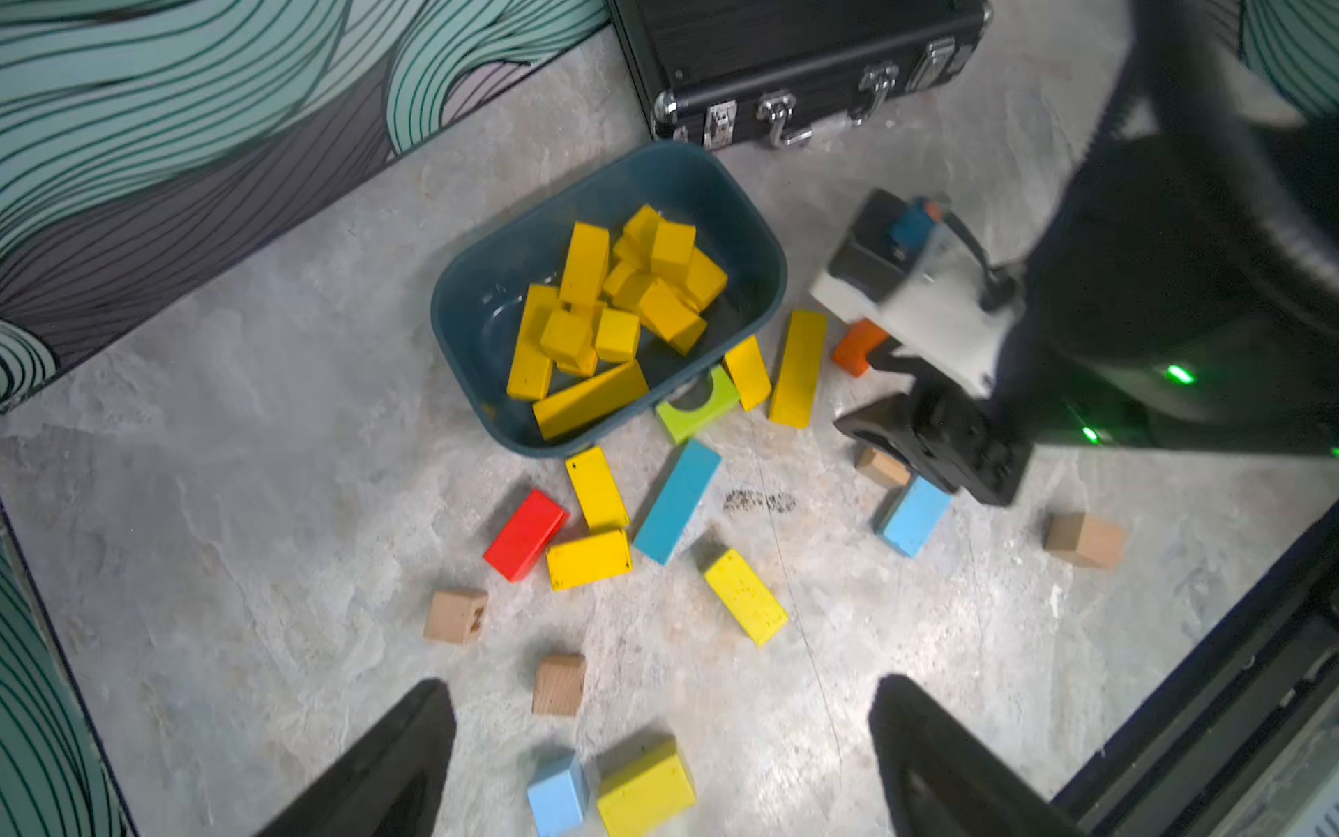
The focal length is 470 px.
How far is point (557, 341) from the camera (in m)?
0.347
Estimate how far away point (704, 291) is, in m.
0.372
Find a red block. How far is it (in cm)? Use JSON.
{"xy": [537, 521], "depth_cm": 33.4}
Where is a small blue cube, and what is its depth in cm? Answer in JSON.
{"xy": [555, 792], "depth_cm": 29.8}
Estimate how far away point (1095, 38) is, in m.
0.452
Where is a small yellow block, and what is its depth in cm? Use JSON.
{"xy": [593, 559], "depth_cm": 32.9}
